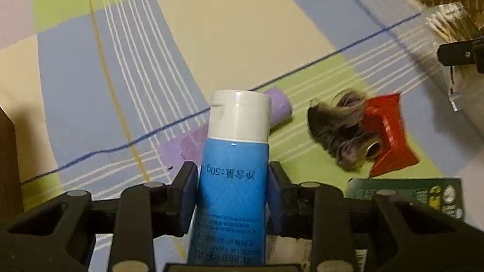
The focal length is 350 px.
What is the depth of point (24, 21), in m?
0.36
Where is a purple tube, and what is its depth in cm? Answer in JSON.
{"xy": [187, 148], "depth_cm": 26.8}
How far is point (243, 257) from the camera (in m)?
0.12
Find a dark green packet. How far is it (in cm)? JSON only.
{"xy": [442, 194], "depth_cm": 22.4}
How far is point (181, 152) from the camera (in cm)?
27.0
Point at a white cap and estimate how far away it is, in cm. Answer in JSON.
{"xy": [239, 114], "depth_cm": 14.0}
